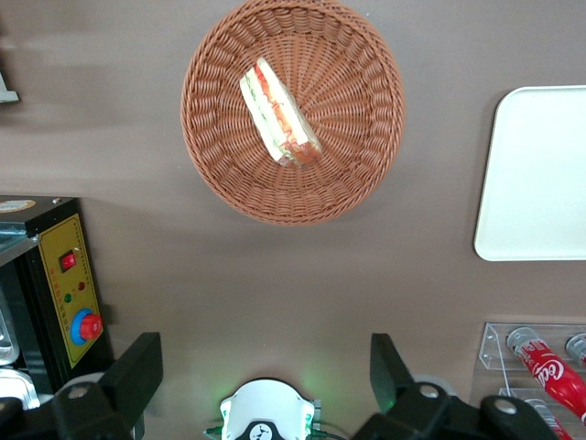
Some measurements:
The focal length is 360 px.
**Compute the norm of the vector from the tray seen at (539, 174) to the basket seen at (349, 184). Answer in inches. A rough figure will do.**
11in.

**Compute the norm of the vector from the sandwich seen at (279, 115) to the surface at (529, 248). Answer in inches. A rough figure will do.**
18in.

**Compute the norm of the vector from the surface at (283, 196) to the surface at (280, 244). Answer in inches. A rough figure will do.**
4in.

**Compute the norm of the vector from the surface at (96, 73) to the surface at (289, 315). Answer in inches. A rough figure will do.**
19in.

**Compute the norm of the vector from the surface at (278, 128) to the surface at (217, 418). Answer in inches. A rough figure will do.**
25in.

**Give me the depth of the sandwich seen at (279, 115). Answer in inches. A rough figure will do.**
17in.

